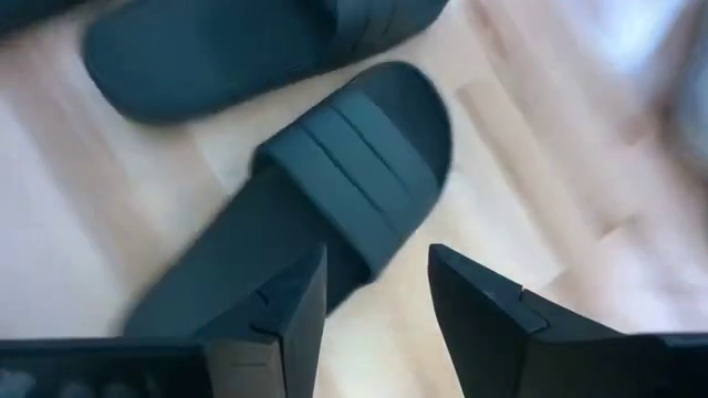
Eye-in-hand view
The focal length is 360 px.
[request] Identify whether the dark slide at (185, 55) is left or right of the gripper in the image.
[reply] Left.
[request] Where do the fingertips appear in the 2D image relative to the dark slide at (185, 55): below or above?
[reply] Below.
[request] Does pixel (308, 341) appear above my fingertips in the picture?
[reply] No.
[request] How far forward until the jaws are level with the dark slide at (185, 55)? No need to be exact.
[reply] 141 millimeters.
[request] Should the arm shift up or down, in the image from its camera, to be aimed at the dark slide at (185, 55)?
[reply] Up.
